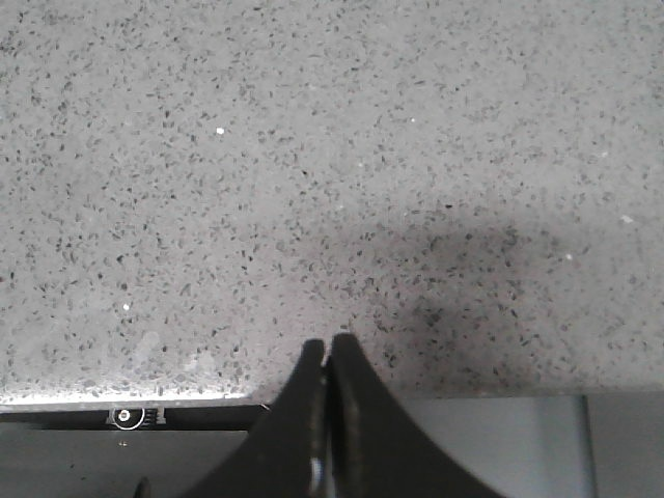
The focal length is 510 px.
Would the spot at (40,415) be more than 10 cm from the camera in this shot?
Yes.
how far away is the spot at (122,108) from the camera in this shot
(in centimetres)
21.2 cm from the camera.
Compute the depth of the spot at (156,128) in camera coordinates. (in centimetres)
Maybe 21.1 cm.
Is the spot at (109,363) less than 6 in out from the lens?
No.
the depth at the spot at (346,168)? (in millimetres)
Estimated at 212 mm.
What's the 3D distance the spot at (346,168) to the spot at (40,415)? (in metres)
~0.149 m
